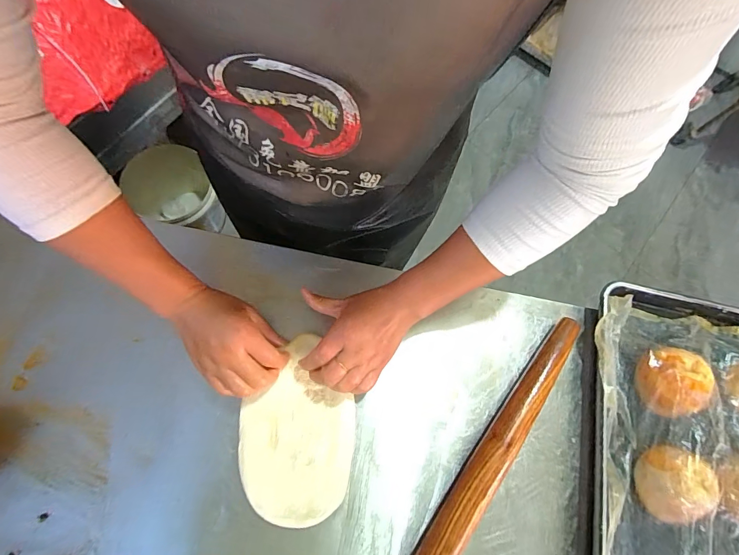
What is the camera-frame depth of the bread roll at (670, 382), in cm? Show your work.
Opposite edges: (634, 382), (715, 382)
Actual span parallel to the image plane ≈ 9.3 cm
Apparent span = 715 - 634 = 81 px
Focal length ≈ 370 px
Distance = focal length * actual span / apparent span = 370 * 9.3 / 81 = 42.5 cm
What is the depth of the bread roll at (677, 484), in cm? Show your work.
Opposite edges: (634, 483), (719, 483)
Actual span parallel to the image plane ≈ 9.0 cm
Apparent span = 719 - 634 = 85 px
Distance = focal length * actual span / apparent span = 370 * 9.0 / 85 = 39.2 cm
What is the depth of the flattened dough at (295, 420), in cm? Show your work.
Opposite edges: (300, 334), (293, 528)
Actual span parallel to the image plane ≈ 20.5 cm
Apparent span = sqrt((300 - 293)^2 + (528 - 334)^2) = 194 px
Distance = focal length * actual span / apparent span = 370 * 20.5 / 194 = 39.1 cm
